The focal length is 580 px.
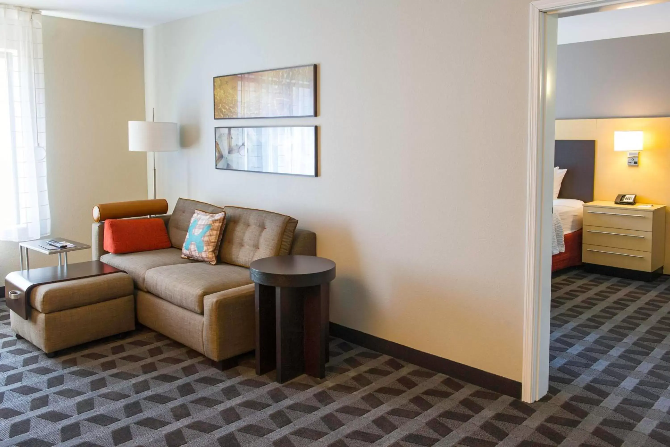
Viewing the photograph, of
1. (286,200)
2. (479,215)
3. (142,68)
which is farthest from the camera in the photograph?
(142,68)

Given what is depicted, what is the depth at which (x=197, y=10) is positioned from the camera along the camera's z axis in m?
4.84

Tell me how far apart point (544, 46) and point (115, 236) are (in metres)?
3.37

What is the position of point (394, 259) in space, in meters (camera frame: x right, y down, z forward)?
(0.37, 0.23, 3.63)

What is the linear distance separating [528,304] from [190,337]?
203 centimetres

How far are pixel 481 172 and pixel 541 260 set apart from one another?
0.56 metres

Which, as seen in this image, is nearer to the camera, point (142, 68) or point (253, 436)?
point (253, 436)

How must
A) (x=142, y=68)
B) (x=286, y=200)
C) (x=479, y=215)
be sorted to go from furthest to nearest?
(x=142, y=68), (x=286, y=200), (x=479, y=215)

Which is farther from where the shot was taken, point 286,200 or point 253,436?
point 286,200

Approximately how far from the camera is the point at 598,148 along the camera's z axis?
6277mm

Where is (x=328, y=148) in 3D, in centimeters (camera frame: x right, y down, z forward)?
(-5, -51, 396)

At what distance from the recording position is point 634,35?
6.07 meters

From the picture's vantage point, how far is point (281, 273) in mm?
3240

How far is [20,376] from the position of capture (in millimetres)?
3359

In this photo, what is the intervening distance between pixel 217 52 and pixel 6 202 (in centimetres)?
218

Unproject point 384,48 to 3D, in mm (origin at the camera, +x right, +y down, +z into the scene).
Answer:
(305, -1070, 3529)

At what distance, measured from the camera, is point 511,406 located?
2982 mm

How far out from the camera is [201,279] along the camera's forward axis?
3.73m

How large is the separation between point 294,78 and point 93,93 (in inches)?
95.7

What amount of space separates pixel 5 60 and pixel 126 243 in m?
1.87

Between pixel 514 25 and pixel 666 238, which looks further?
pixel 666 238

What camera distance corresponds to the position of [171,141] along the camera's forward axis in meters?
5.15

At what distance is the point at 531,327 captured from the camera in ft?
9.81
